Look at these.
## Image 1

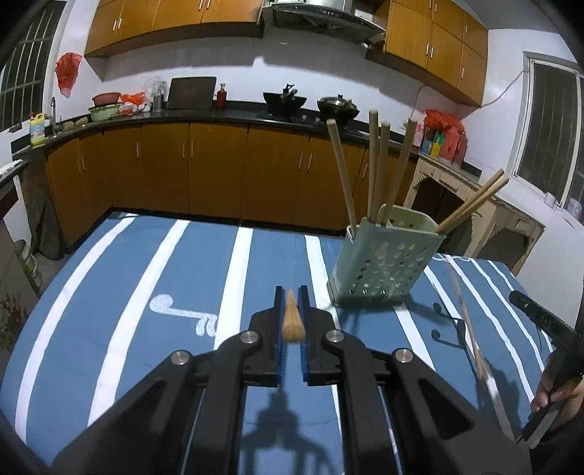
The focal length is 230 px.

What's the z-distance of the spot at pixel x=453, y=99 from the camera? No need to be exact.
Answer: 1.5 metres
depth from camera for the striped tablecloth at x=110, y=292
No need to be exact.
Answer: 0.2 metres
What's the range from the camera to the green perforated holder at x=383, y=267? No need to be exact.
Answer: 0.3 metres
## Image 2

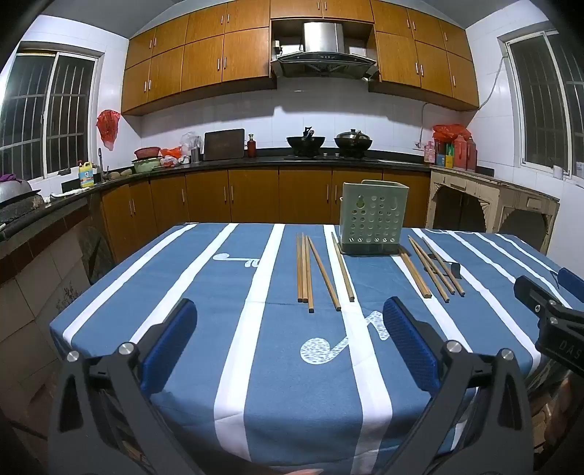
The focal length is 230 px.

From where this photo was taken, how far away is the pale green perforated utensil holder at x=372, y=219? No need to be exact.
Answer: 0.4 metres
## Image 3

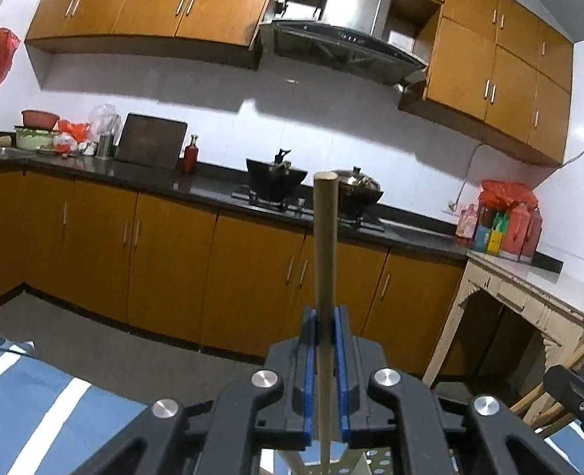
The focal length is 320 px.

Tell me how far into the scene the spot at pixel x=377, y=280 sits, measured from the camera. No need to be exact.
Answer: 1.4 metres
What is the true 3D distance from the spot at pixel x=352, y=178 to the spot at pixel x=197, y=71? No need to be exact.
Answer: 1.1 metres
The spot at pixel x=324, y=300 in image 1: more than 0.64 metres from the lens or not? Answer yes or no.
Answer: No
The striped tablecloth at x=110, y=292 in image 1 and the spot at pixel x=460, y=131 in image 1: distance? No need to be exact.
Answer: 2.4 metres
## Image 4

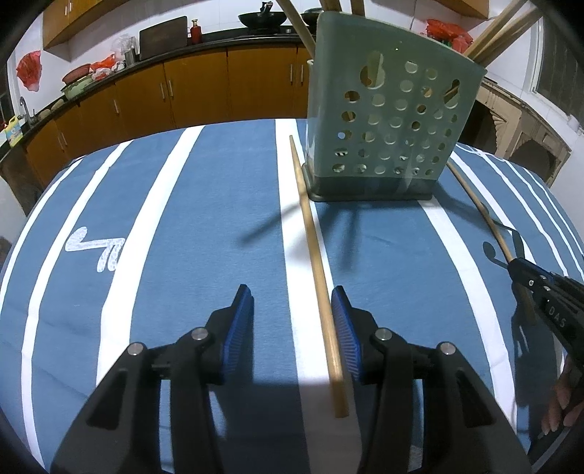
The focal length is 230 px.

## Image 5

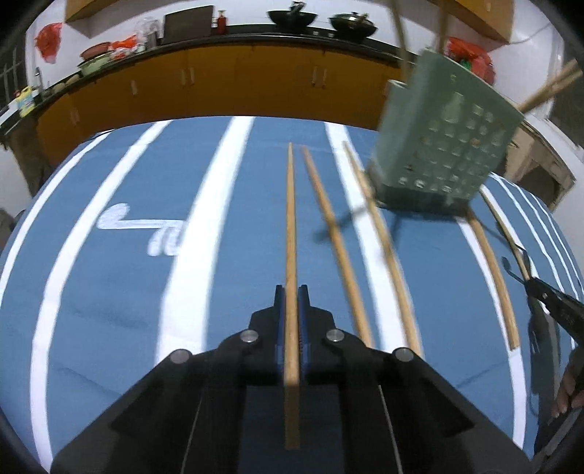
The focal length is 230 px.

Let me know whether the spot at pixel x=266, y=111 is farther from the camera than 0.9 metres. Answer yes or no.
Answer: Yes
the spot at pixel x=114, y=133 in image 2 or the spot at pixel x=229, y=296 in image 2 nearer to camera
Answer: The spot at pixel x=229, y=296 in image 2
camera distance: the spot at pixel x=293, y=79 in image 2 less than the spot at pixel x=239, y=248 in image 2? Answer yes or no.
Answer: No
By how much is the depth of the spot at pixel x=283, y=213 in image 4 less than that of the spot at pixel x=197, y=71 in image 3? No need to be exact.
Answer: 1.5 metres
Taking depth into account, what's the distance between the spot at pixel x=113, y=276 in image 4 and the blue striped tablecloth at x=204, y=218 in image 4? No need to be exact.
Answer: 0.1 metres
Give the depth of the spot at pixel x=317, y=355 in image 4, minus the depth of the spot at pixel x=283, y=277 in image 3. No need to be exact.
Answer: -1.3 metres
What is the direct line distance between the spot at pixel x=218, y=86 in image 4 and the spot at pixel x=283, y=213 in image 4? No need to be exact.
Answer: 1.3 metres
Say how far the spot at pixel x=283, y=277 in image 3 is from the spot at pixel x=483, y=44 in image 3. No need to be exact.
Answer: 1.7 metres
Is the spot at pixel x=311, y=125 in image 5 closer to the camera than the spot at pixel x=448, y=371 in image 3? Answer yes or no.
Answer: Yes
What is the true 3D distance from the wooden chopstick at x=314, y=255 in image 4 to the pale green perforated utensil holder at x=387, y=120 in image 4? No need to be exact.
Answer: 0.1 metres
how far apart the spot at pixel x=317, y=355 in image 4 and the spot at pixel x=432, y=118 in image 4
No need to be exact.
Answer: 0.2 metres
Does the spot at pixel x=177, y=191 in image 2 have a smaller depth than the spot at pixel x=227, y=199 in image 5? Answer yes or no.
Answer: No
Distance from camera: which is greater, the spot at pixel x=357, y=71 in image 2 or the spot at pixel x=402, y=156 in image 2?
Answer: The spot at pixel x=402, y=156 in image 2
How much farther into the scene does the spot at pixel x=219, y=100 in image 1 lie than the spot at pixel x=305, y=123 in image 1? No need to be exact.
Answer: 0.2 metres
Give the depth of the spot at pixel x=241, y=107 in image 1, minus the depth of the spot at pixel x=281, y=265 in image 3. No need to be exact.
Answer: 0.2 metres
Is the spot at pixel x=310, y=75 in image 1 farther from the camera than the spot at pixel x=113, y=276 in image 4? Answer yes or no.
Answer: Yes
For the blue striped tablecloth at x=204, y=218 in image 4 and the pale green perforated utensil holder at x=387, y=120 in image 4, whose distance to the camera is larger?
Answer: The blue striped tablecloth
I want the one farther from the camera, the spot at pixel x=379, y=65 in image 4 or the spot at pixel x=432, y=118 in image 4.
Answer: The spot at pixel x=432, y=118 in image 4
